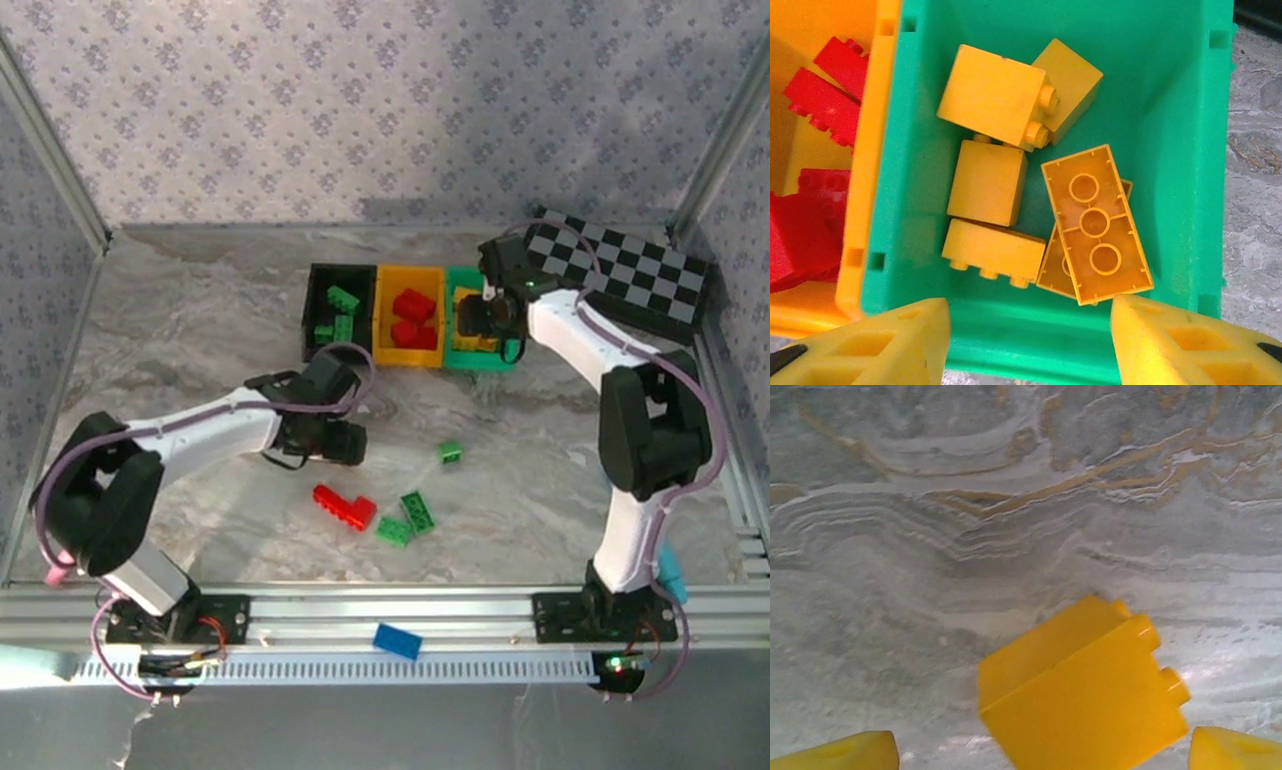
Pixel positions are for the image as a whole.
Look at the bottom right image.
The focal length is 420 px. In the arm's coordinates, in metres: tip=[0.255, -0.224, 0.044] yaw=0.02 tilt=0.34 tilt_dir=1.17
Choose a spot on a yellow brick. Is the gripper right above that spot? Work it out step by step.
Yellow brick: pixel (1082, 700)
Where the gripper would land: (1040, 752)
Error right in the image ≈ 0.008 m
Error up in the image ≈ 0.012 m
Image right, in the arm's axes = (cos(yaw), sin(yaw)) = (cos(0.02), sin(0.02)) = (1.000, 0.020)
Image up, in the arm's axes = (-sin(yaw), cos(yaw)) = (-0.020, 1.000)
Move = error right × image right + error up × image up = 0.008 × (1.000, 0.020) + 0.012 × (-0.020, 1.000) = (0.008, 0.012) m
Goal = tip + move = (0.255, -0.224) + (0.008, 0.012) = (0.263, -0.212) m
Length of the move = √(0.008² + 0.012²) = 0.014 m
Lined up (within 0.02 m)? 0.014 < 0.02, so yes
